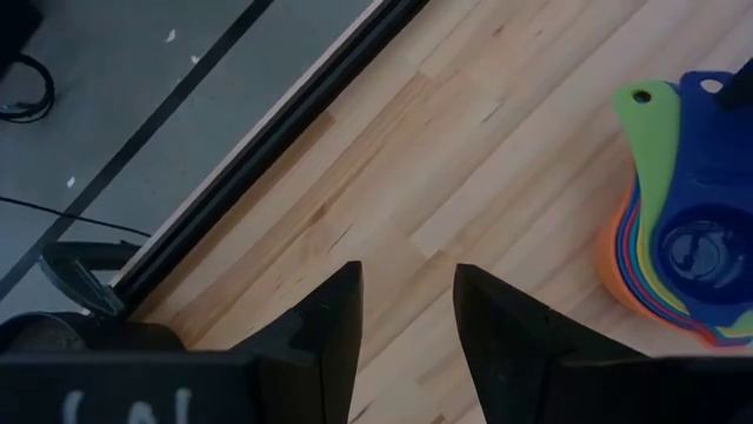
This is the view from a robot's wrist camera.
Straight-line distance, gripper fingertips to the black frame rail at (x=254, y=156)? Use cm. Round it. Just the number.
25
